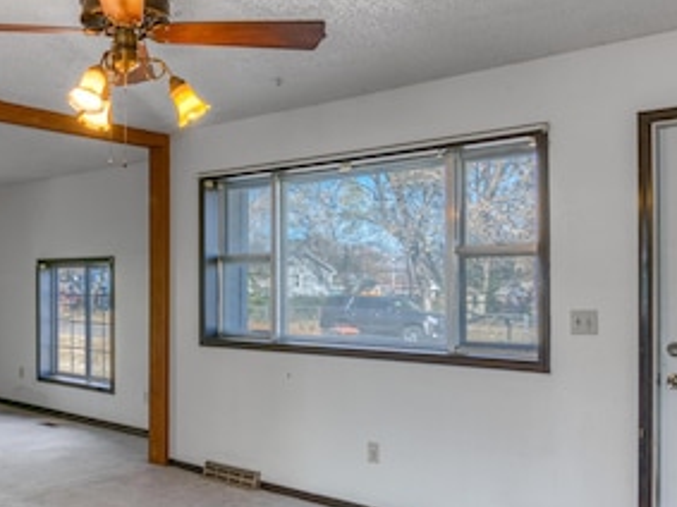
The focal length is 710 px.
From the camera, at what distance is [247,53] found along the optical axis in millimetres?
3608

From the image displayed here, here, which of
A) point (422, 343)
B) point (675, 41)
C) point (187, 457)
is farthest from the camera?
point (187, 457)

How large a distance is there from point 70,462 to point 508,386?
3.37m

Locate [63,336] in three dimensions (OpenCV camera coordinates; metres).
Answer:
(-3.03, 0.91, 7.39)

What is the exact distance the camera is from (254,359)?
498 centimetres

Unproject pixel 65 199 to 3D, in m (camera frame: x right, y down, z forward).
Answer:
(-2.91, -0.58, 7.20)

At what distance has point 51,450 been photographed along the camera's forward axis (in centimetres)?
563

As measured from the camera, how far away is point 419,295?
4.41 metres

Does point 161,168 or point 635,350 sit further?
point 161,168

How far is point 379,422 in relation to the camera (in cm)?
441

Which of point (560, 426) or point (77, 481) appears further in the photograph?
point (77, 481)

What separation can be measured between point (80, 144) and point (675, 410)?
14.8 feet

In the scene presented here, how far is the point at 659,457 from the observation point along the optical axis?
3.62 m

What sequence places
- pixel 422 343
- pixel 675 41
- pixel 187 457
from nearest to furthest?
1. pixel 675 41
2. pixel 422 343
3. pixel 187 457

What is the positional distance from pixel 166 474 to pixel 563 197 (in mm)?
3270

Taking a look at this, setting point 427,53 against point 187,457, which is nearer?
point 427,53

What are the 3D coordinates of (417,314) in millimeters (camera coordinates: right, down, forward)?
(432, 368, 4408)

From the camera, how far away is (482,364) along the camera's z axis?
160 inches

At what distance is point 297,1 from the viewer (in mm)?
2995

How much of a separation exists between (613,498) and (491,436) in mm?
621

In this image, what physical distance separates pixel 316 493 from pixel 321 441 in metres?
0.34

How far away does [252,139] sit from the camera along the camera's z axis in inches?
198

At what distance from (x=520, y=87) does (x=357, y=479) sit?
246 centimetres
